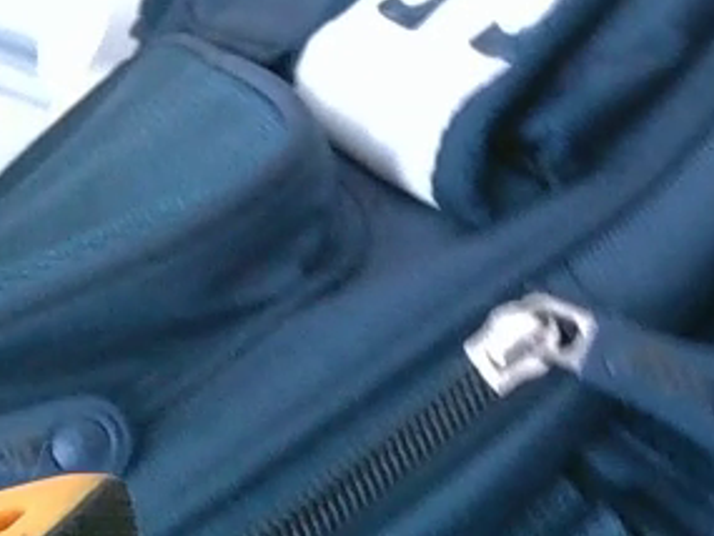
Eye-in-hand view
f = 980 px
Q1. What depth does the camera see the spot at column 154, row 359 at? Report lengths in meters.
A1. Around 0.175 m.

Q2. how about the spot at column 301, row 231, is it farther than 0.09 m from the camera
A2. yes

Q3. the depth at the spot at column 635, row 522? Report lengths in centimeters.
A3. 15.4 cm from the camera.

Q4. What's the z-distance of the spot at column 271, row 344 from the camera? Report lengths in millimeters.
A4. Roughly 173 mm from the viewpoint.

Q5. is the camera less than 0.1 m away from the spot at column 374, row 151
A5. no

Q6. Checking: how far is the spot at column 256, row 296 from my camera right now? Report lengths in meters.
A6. 0.178 m from the camera.

